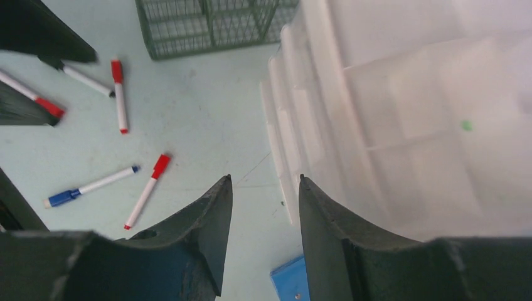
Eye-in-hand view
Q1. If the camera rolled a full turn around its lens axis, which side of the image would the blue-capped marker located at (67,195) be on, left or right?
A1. Left.

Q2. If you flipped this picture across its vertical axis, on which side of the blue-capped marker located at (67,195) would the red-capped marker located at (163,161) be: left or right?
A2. Left.

